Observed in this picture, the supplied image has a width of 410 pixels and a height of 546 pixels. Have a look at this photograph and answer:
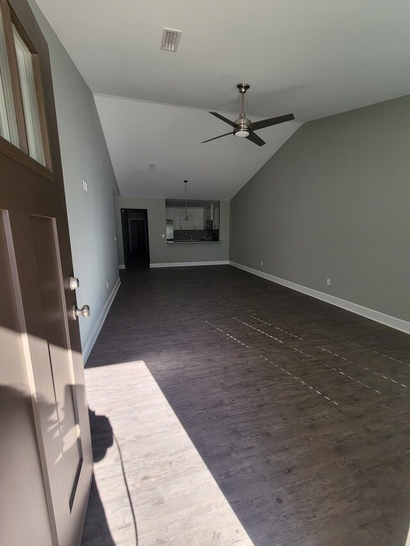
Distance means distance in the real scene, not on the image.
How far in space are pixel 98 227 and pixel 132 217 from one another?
8589mm

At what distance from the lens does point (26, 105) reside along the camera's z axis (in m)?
0.80

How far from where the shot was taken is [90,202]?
3091 mm

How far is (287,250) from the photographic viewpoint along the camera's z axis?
17.6 feet

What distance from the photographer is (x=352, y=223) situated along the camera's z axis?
12.6ft

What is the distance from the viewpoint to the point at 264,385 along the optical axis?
6.95ft

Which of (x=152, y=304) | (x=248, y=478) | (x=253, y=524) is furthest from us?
(x=152, y=304)

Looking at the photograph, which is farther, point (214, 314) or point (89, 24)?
point (214, 314)

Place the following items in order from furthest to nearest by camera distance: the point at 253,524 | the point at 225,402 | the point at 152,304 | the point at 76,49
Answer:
the point at 152,304 > the point at 76,49 > the point at 225,402 > the point at 253,524

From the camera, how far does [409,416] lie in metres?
1.79

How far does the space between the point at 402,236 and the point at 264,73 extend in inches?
104

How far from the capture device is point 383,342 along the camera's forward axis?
2.91 m

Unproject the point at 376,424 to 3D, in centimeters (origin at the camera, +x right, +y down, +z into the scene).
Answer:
(122, 107, 172)

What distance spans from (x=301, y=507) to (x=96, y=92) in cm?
464

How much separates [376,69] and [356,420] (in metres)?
3.32

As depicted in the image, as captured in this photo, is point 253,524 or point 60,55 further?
point 60,55

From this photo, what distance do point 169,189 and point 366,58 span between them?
18.1ft

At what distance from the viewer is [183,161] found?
18.4 ft

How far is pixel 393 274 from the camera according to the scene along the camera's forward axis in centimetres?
330

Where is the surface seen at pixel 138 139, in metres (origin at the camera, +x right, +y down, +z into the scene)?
(-1.29, -2.60, 4.72)

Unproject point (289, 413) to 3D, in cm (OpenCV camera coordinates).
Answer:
(63, 105, 180)

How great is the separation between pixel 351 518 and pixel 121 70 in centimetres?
407

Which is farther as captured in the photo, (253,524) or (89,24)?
(89,24)
